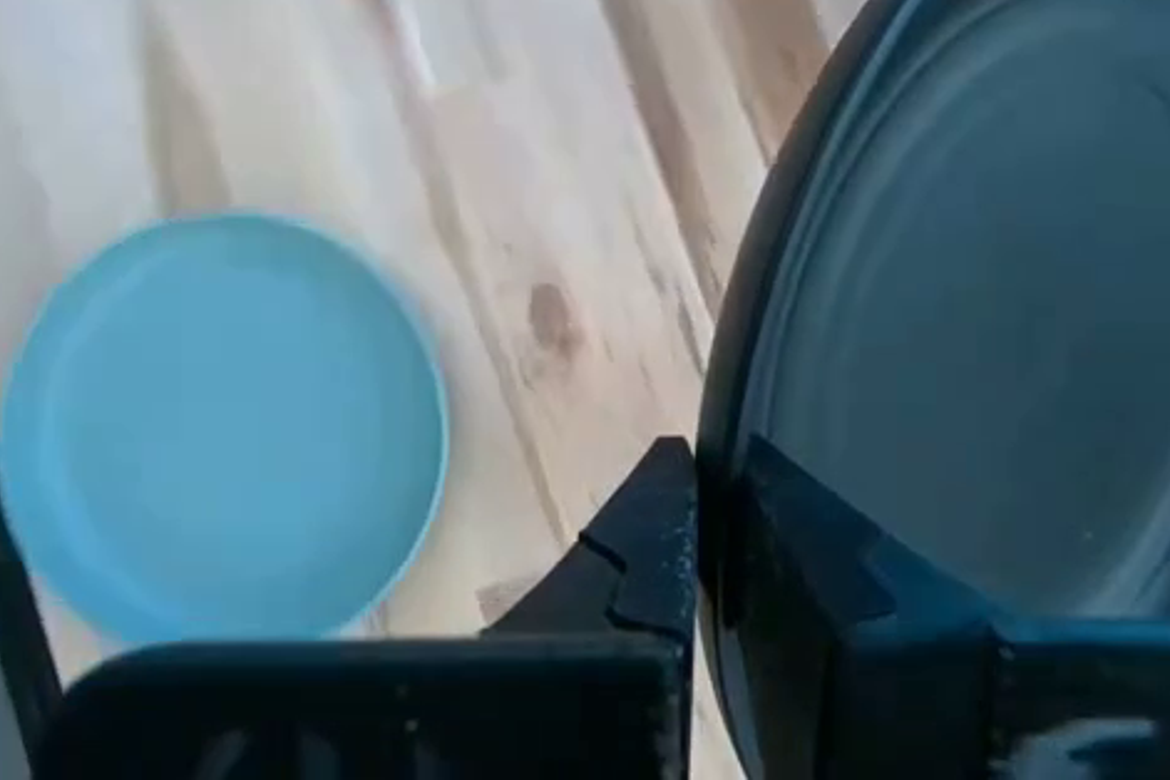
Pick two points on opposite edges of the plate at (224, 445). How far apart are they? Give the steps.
Actual size: about 18.9 cm
Edge pixels: (2, 434), (446, 421)
Apparent size = sqrt((446 - 2)^2 + (434 - 421)^2) = 444 px
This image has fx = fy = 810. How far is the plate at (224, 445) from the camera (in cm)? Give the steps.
Distance = focal length * actual size / apparent size = 810 * 18.9 / 444 = 34.5 cm
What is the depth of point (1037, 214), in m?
0.139
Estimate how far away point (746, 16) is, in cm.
35.5
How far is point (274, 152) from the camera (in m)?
0.354
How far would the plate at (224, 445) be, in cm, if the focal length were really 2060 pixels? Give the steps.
Distance = focal length * actual size / apparent size = 2060 * 18.9 / 444 = 87.7 cm
